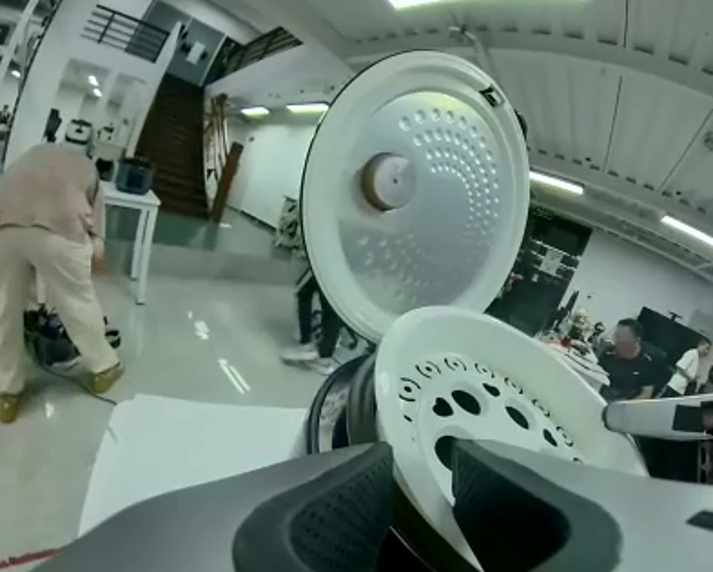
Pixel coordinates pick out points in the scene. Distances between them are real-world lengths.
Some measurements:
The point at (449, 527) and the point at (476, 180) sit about 280 millimetres from each other.
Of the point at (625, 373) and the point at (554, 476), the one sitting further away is the point at (625, 373).
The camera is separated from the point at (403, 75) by 171 millimetres.
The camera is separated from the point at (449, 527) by 83 millimetres.
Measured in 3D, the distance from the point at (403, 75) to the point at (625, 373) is 2327 millimetres.
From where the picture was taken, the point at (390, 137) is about 193 millimetres away.
